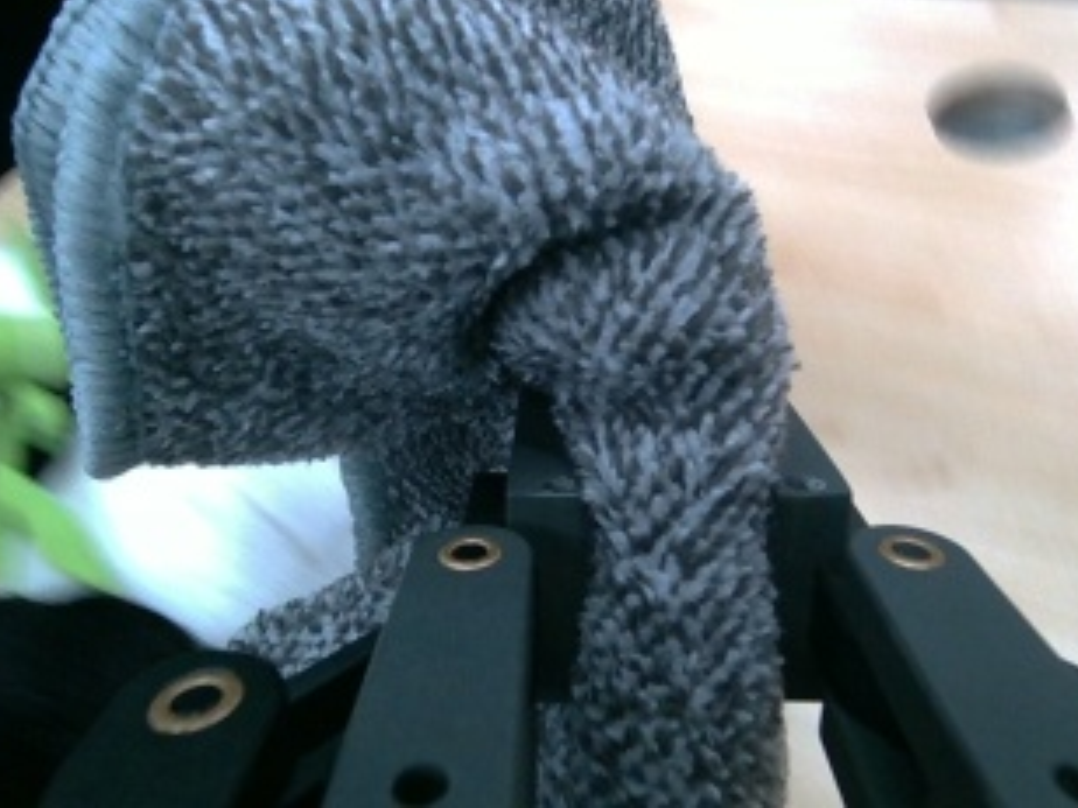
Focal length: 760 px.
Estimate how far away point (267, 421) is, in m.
0.096
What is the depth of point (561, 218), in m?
0.075
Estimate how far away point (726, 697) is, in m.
0.072
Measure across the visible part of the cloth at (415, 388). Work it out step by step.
Actual size ≈ 8.0 cm
Endpoints: (75, 388), (785, 388)
Apparent size = 785 - 75 = 710 px
